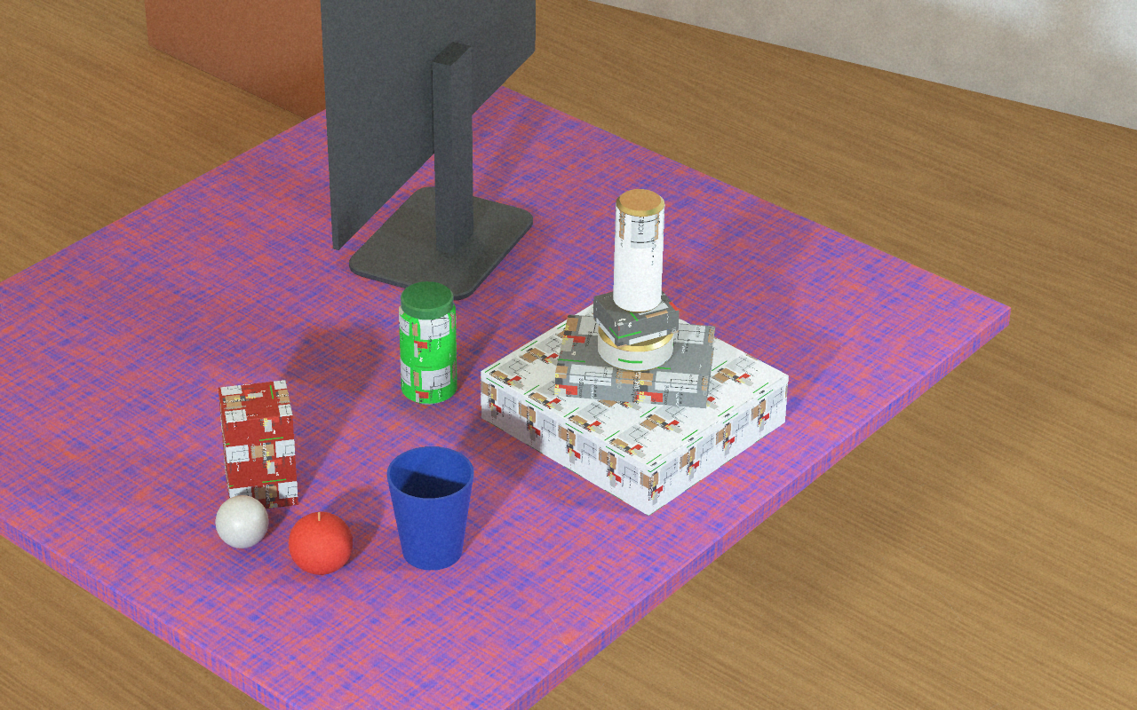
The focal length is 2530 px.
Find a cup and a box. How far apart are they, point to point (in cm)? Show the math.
Cup: at (431, 504), depth ≈ 263.1 cm
Box: at (259, 443), depth ≈ 272.7 cm
Offset in the image plane ≈ 19.9 cm
Depth offset = 272.7 - 263.1 = 9.6 cm
Distance = √(offset in the image plane² + depth offset²) = √(19.9² + 9.6²) = 22.1 cm
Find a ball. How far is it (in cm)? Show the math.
Location: (242, 521)
Edge pixels: (223, 503), (260, 540)
Size in the image = √((260 - 223)² + (540 - 503)²) = 52 px
Physical size ≈ 5.6 cm
Distance = focal length · physical size / size in the image = 2530 · 5.6 / 52 = 272.5 cm
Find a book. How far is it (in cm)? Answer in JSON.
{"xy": [635, 387], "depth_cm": 282.2}
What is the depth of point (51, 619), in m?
3.773
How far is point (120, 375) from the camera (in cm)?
298.0
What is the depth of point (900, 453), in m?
4.127
